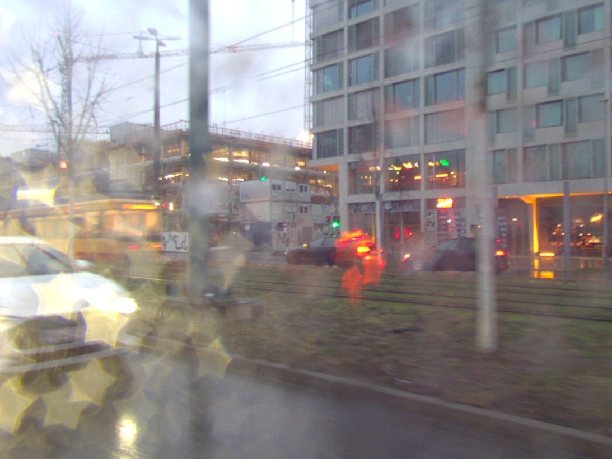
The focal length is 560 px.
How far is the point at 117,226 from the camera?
25.4m

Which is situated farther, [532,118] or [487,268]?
[532,118]

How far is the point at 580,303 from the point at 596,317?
207 centimetres

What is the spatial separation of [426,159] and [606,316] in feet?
126

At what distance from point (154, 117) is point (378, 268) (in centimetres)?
1755

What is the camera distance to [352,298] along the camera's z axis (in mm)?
11507

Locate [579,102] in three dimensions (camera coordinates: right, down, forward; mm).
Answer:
(17883, -8051, 35212)

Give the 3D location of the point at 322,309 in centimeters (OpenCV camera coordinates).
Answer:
(31, 138, 993)

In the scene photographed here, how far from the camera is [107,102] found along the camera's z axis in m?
13.3

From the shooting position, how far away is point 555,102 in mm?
36095

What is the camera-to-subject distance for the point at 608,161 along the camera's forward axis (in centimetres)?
3354

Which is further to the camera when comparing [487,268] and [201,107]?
[487,268]

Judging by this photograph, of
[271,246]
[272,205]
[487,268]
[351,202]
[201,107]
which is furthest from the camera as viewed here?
[272,205]

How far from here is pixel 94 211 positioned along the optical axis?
2678 cm

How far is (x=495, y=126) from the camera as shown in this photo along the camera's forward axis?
3911cm

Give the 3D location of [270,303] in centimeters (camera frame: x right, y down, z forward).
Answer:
(-66, 140, 1098)

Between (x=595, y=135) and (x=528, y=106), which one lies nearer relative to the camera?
(x=595, y=135)

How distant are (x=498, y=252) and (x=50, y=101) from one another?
1518cm

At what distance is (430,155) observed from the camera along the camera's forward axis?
4537 cm

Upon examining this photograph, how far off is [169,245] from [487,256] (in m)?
14.0

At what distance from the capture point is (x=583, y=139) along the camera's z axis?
34.6 metres

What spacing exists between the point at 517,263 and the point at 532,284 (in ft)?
20.5

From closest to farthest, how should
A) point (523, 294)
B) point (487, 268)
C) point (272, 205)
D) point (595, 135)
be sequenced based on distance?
point (523, 294) → point (487, 268) → point (595, 135) → point (272, 205)
